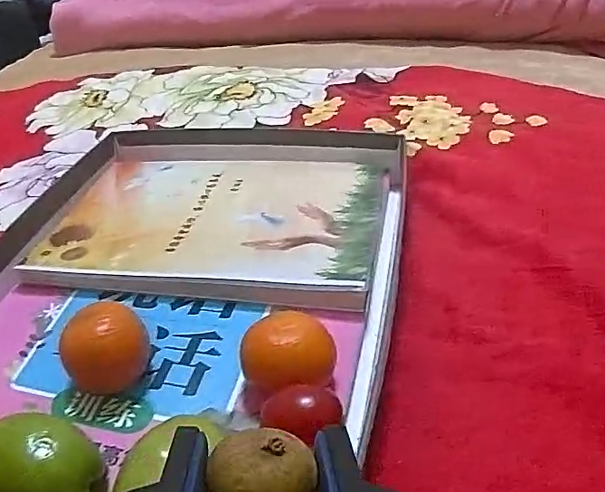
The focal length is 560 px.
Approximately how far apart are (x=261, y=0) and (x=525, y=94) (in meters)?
0.41

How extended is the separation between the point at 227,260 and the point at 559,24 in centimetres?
59.0

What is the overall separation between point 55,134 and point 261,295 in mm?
320

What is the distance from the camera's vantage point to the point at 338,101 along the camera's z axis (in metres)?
0.47

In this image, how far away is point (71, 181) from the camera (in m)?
0.37

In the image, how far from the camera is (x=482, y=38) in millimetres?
665

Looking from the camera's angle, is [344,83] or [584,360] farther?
[344,83]

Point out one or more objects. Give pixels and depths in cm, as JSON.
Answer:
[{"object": "longan", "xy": [260, 476], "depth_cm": 10.2}]

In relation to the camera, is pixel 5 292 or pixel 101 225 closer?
pixel 5 292

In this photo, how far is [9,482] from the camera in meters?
0.15

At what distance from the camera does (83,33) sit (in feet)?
2.59

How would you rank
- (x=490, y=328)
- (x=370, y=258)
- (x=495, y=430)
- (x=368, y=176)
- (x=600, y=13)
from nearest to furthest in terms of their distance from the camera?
(x=495, y=430)
(x=490, y=328)
(x=370, y=258)
(x=368, y=176)
(x=600, y=13)

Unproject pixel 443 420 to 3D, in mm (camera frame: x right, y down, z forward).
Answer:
(57, 68, 208)

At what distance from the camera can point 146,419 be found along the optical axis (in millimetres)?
219

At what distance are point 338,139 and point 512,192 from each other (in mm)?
124

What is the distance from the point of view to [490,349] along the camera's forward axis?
235 millimetres

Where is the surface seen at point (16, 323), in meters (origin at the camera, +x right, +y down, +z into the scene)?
(-0.158, 0.041, 0.276)

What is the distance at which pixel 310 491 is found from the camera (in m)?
0.10
